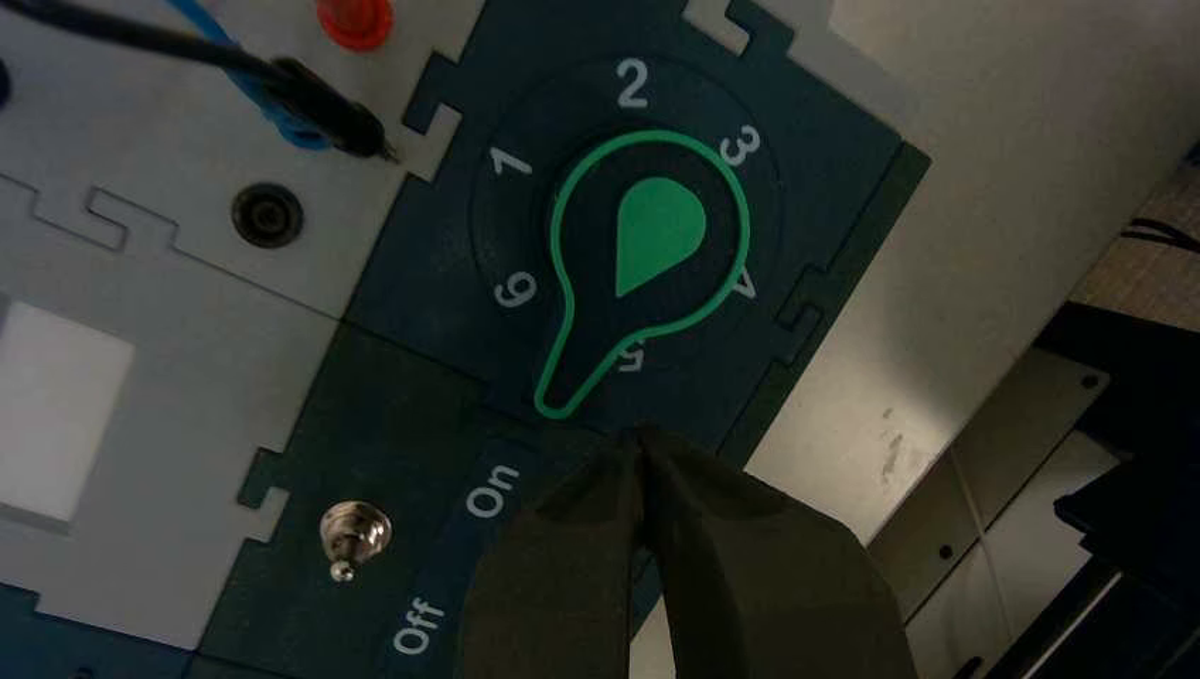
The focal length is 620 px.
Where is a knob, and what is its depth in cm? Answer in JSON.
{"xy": [651, 239], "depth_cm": 12.2}
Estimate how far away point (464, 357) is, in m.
0.144
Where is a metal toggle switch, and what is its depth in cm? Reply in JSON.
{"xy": [353, 535], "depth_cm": 14.9}
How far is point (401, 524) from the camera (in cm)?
15.4
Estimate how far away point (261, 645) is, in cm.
15.8
